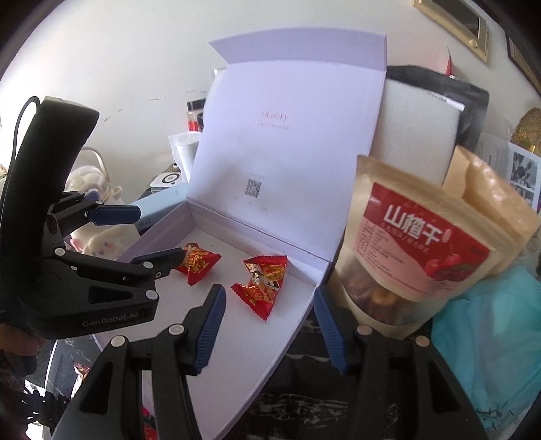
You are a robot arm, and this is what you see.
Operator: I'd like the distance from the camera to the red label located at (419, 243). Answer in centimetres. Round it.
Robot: 12 cm
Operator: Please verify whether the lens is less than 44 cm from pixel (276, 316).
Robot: yes
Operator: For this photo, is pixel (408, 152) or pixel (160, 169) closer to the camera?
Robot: pixel (408, 152)
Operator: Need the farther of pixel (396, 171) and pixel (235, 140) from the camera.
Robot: pixel (235, 140)
